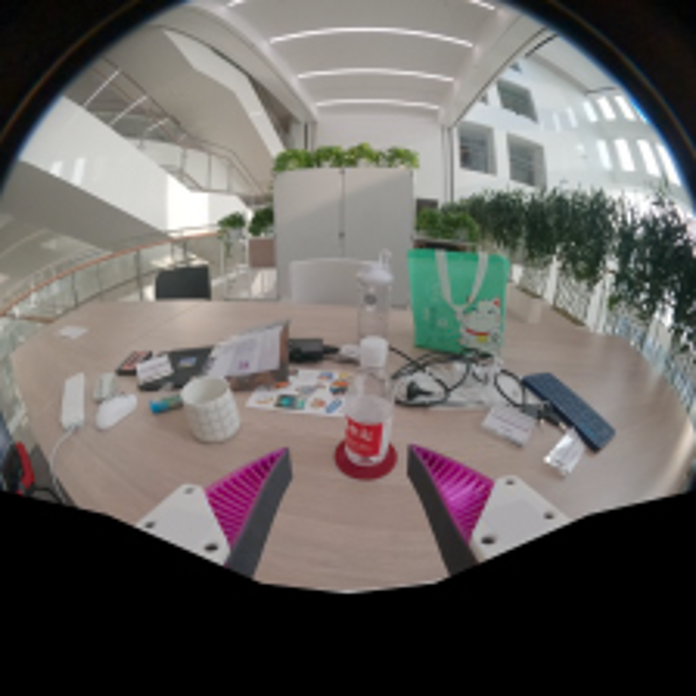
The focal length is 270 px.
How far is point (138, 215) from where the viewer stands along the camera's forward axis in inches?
96.04

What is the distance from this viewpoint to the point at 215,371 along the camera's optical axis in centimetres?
53.5

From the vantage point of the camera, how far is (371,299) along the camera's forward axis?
61.8 centimetres

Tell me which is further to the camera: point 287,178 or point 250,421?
point 287,178

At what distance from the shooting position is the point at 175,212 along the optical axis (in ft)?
10.382

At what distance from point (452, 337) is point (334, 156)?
2.667 metres

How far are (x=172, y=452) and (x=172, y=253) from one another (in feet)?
14.473

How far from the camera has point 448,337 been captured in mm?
629

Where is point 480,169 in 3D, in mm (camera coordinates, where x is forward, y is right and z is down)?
(4747, 3040, -4132)

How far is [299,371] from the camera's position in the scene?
57.3 centimetres

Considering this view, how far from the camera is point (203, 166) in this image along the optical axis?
354.7cm

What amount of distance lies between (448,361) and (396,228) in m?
2.353

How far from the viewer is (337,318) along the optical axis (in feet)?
2.934

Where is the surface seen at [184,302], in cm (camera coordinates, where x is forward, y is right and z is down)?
(108.0, -76.3, -20.2)

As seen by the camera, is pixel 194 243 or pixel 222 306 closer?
pixel 222 306

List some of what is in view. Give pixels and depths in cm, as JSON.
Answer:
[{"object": "bench", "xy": [125, 343], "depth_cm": 67.4}, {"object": "white cabinet", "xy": [343, 225], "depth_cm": 261.6}, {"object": "small bottle", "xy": [368, 436], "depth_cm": 30.4}, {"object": "tall green pitcher", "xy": [464, 299], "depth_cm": 58.2}, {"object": "white cup", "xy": [212, 408], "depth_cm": 34.3}, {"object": "dark phone", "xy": [570, 408], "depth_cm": 40.2}]

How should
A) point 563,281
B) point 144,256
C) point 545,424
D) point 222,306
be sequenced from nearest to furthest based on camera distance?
point 545,424 → point 222,306 → point 563,281 → point 144,256

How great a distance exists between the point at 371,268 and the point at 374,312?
10.2 centimetres
